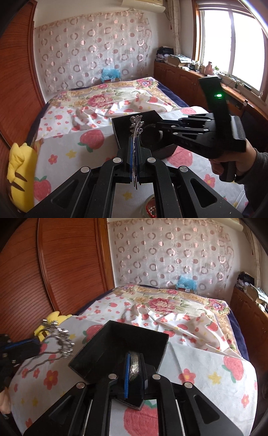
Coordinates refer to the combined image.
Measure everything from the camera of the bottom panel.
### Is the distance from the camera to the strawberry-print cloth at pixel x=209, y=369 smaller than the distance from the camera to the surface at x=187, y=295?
Yes

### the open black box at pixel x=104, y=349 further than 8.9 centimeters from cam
Yes

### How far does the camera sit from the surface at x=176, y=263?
138.5 centimeters

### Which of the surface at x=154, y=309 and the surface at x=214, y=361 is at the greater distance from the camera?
The surface at x=154, y=309

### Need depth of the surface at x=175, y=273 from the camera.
152.6 centimeters

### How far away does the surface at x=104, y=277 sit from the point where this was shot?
111.2 centimeters

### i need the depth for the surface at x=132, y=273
184.0 centimeters

